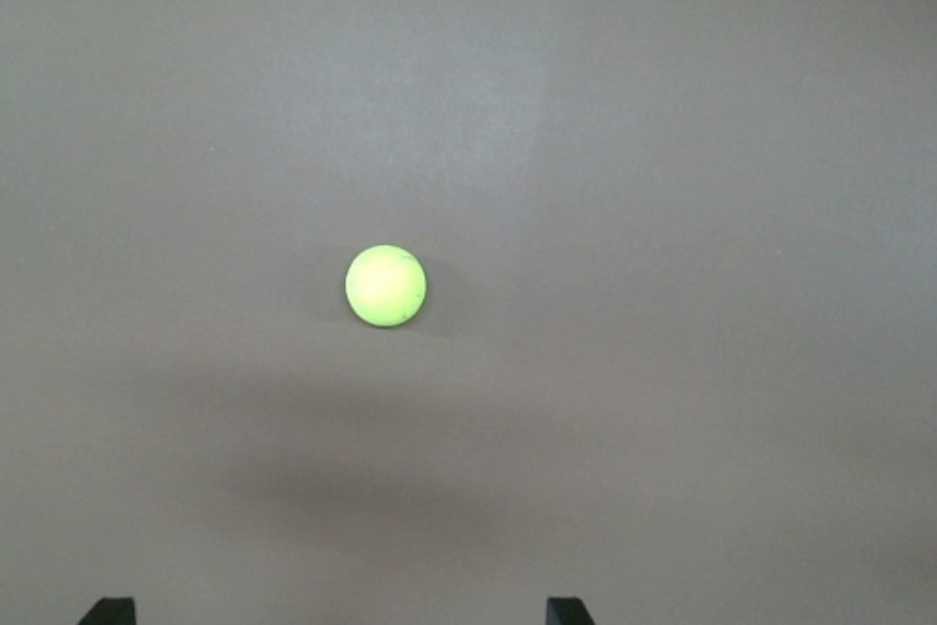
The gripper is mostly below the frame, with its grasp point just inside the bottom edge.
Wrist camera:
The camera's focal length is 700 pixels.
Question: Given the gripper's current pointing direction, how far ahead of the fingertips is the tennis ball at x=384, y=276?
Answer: 39.5 cm

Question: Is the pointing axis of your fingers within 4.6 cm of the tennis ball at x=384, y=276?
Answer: no

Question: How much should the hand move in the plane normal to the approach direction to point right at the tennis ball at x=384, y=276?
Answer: right: 0.7 cm, then up: 8.3 cm

